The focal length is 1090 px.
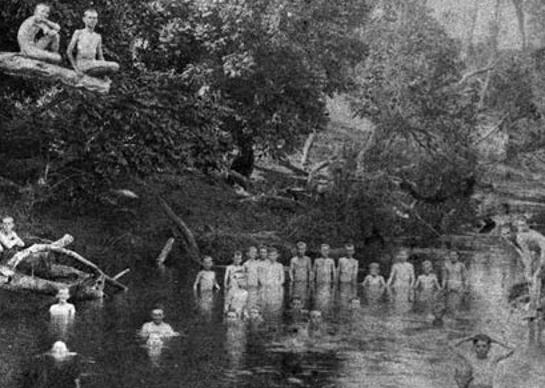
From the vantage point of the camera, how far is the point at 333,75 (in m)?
27.8

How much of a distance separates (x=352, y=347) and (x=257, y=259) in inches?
255

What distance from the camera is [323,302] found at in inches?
814

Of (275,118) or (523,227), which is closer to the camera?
(523,227)

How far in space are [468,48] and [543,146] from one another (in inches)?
137

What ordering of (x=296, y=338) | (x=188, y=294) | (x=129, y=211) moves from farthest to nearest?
(x=129, y=211) → (x=188, y=294) → (x=296, y=338)

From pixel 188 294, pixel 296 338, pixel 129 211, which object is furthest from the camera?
pixel 129 211

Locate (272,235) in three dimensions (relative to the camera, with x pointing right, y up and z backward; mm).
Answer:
(-6, -1009, -26684)

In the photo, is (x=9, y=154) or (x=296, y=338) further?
(x=9, y=154)

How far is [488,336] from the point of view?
14877 millimetres

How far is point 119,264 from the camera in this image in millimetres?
23300

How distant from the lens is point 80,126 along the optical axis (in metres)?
24.1

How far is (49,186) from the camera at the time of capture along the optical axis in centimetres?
2446

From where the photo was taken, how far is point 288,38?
84.6 feet

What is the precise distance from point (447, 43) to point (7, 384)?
15.0 meters

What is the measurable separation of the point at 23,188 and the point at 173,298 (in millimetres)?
5676

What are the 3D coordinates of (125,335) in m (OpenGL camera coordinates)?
(-2.33, -2.25, -17.19)

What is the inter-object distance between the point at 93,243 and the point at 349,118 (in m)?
14.4

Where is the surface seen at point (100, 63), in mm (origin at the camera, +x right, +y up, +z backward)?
(-3038, 2309, -19284)

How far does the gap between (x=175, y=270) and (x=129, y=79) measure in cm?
435

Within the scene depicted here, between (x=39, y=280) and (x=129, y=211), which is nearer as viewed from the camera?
(x=39, y=280)

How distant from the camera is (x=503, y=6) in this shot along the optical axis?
27.9 m

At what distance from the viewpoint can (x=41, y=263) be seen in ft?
68.3
